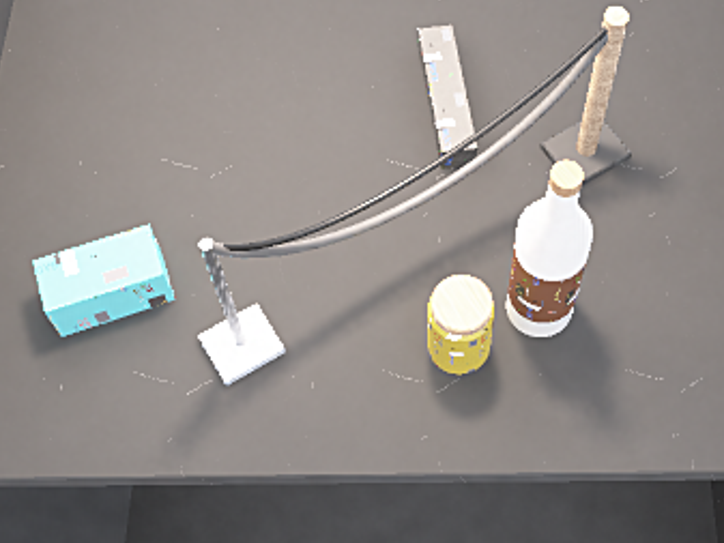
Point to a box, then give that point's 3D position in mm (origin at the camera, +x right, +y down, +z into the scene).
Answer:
(445,93), at (101, -216, 1423)

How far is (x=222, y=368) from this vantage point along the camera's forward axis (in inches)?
51.67

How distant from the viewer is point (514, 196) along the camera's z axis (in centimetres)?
140.3

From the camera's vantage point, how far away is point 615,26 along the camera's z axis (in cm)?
117.2

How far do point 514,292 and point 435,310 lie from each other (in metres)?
0.106

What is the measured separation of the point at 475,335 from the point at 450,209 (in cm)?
23.0

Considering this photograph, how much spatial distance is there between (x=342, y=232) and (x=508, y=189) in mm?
263

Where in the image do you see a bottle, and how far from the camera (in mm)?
(548, 256), 1151 mm

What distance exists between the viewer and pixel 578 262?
3.833 ft

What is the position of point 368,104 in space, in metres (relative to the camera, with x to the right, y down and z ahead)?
(0.007, -0.208, 1.468)

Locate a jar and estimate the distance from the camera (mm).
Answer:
(460, 325), 1204 mm

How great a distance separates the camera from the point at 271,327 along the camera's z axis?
134.6cm

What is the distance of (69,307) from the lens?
4.269 feet

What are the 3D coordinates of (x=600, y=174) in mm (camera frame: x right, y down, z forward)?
(287, -116, 1406)

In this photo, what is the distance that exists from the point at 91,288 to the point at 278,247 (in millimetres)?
236

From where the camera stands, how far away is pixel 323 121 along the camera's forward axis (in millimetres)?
1460

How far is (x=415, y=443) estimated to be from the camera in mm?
1280
